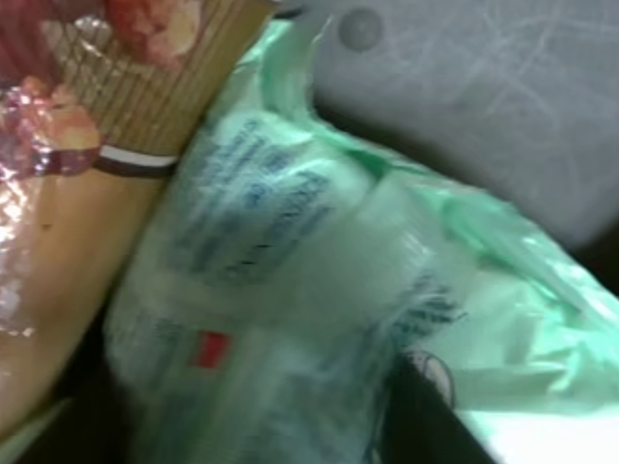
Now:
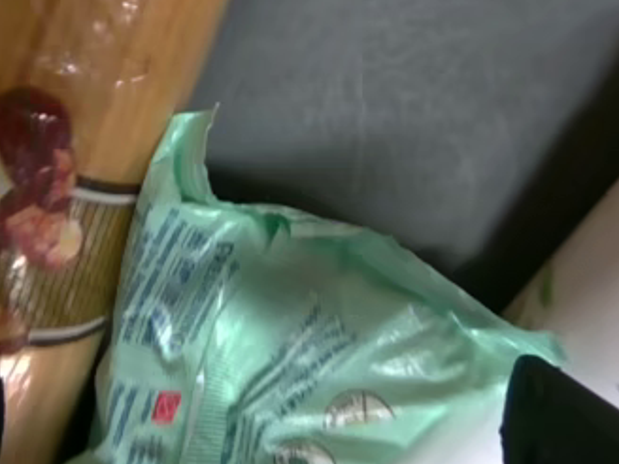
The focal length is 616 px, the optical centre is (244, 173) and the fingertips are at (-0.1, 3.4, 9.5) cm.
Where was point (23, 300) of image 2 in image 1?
[103, 97]
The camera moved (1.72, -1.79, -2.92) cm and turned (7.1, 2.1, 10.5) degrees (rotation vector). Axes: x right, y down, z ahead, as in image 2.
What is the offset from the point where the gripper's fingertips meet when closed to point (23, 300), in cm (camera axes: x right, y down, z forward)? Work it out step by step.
Match in image 1: (103, 97)
Lens distortion: small
With the camera's turn undone = (103, 97) rotated by (-7.1, -2.1, -10.5) degrees = (75, 202)
Disparity in y = 202 − 300 = -98 px
Pixels from centre = 202 − 173 = 29 px
Depth = (focal length × move down − pixels from centre × move ahead) ÷ disparity = (616 × (-1.79) − 29 × (-2.92)) ÷ (-98) = (-1102.64 − (-84.68)) ÷ (-98) = -1017.96 ÷ (-98) = 10.4 cm
Right of the camera = (x − centre x) × depth ÷ focal length = (23 − 244) × 10.4 ÷ 616 = -3.7 cm
Down from the camera = (y − centre y) × depth ÷ focal length = (300 − 173) × 10.4 ÷ 616 = 2.1 cm
Offset = (right, down, depth) − fingertips = (-3.7, 2.1, 10.4) − (-0.1, 3.4, 9.5) = (-3.6, -1.3, 0.9) cm
Would the fingertips close on that exact spot? maybe
